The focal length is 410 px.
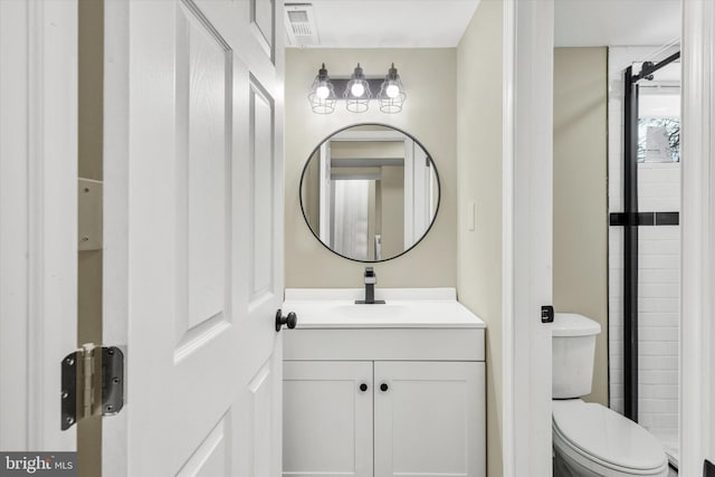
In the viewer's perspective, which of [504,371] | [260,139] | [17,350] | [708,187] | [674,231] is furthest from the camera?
[674,231]

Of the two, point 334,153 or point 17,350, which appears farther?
point 334,153

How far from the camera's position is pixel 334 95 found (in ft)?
7.74

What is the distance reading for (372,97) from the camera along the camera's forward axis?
2.38m

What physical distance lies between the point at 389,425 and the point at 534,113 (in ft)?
4.60

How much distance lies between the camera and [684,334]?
2.12 feet

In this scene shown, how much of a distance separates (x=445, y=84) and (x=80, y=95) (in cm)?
221

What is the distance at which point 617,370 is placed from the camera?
2.25 m

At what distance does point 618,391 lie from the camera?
2.25m

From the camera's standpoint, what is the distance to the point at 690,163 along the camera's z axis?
2.07 ft

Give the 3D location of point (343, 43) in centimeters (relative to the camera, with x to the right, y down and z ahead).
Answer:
(-8, -110, 231)

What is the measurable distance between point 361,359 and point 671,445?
67.9 inches

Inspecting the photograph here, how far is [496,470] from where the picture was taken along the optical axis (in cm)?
166

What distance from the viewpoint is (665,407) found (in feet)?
7.23

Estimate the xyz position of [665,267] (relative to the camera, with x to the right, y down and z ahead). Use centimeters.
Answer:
(166, 16, 221)

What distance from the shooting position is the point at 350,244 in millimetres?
2402

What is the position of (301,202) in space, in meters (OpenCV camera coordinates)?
(-0.33, -0.21, 2.40)

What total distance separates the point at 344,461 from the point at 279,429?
0.71 meters

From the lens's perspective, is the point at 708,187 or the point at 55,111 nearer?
the point at 55,111

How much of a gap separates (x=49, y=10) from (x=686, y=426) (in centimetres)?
99

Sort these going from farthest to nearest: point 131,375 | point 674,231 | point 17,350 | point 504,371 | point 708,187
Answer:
1. point 674,231
2. point 504,371
3. point 708,187
4. point 131,375
5. point 17,350

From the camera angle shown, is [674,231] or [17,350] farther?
[674,231]

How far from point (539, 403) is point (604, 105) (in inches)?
67.5
